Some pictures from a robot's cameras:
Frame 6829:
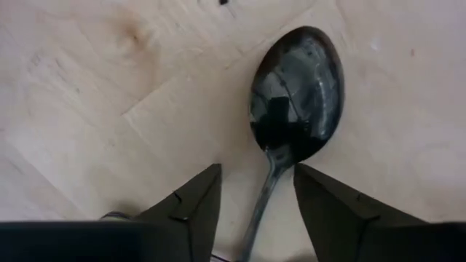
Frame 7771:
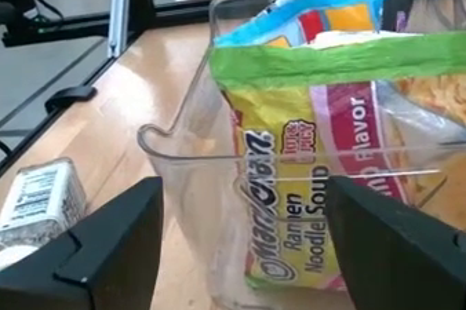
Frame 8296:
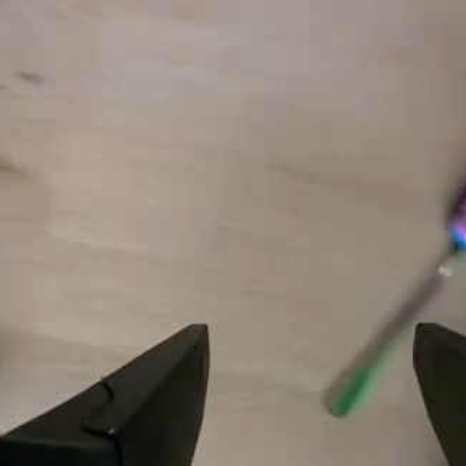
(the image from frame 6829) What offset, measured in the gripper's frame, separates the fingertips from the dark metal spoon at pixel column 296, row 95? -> right: 13 mm, then up: 38 mm, then back: 8 mm
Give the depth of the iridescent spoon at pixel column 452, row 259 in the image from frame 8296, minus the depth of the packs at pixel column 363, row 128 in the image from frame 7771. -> 38 mm
